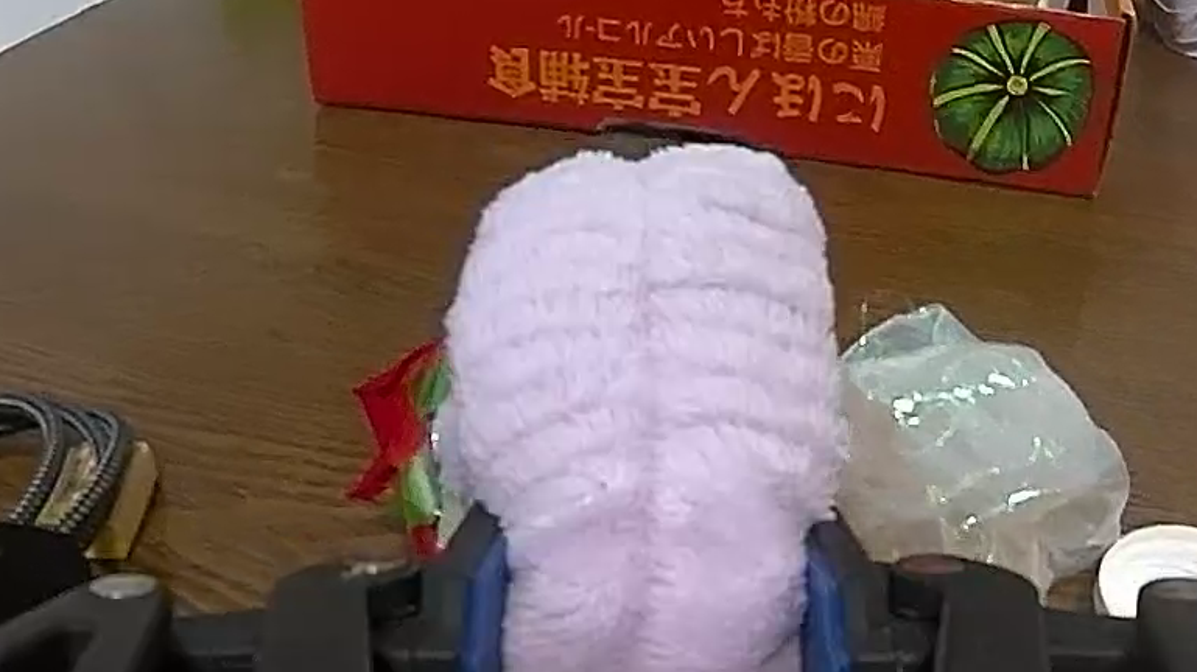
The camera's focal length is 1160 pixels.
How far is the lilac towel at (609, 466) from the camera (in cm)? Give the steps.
True size ≈ 4.6 cm
Opposite edges: (450, 477), (844, 450)
Size in pixels = sqrt((844 - 450)^2 + (477 - 450)^2) = 395 px
Depth = focal length * true size / size in pixels = 1160 * 4.6 / 395 = 13.5 cm
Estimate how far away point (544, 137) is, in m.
0.45
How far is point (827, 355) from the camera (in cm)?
14.1
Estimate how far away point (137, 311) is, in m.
0.34
